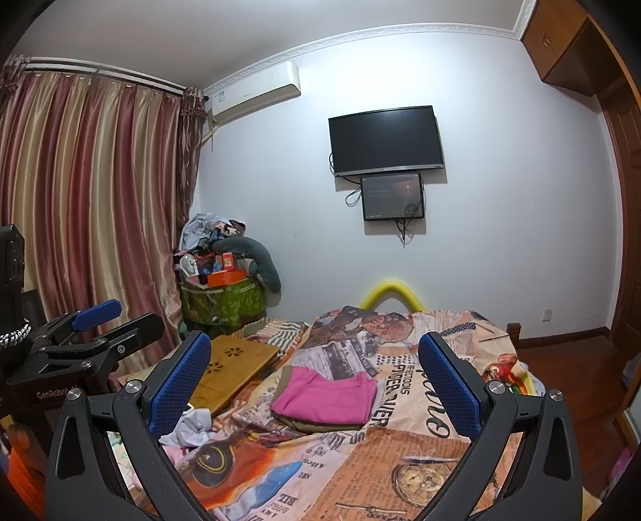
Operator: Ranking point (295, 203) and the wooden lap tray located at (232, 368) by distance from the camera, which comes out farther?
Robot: point (295, 203)
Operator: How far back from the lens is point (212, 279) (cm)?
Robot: 164.2 centimetres
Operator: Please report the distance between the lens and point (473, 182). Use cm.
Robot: 130.2 centimetres
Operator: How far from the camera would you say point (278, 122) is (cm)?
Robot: 175.7 centimetres
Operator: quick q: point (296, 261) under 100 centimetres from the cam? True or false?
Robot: false
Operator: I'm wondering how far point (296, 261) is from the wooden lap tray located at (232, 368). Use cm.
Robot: 116.2 centimetres
